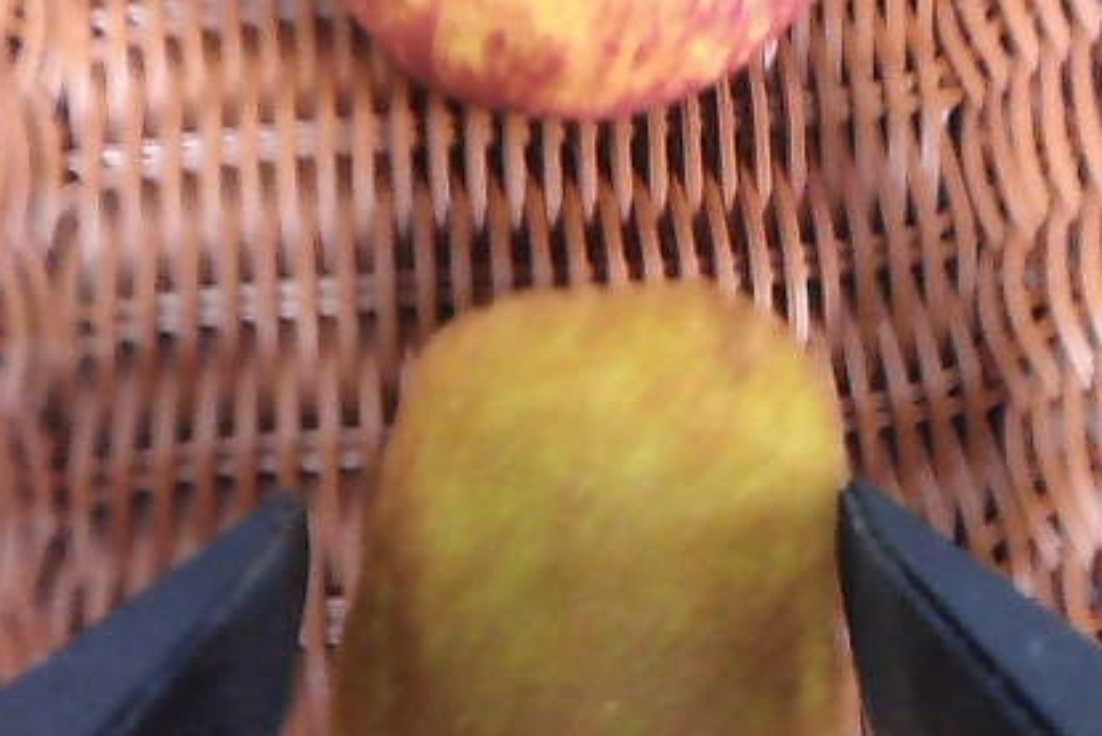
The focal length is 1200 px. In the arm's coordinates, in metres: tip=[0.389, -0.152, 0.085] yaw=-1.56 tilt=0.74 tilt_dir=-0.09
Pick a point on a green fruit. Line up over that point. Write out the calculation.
Green fruit: at (590, 668)
Going straight down, the gripper lands at: (587, 522)
Gap right in the picture ≈ 0.000 m
Gap up in the picture ≈ -0.014 m
Picture right, in the arm's axes = (cos(yaw), sin(yaw)) = (cos(-1.56), sin(-1.56)) = (0.011, -1.000)
Picture up, in the arm's axes = (-sin(yaw), cos(yaw)) = (1.000, 0.011)
Move = gap right * picture right + gap up * picture up = 0.000 * (0.011, -1.000) + (-0.014) * (1.000, 0.011) = (-0.014, 0.000) m
Goal = tip + move = (0.389, -0.152) + (-0.014, 0.000) = (0.375, -0.152) m
Distance to move = sqrt((-0.014)^2 + 0.000^2) = 0.014 m
Lined up before moving (within 0.02 m)? 0.014 < 0.02, so yes
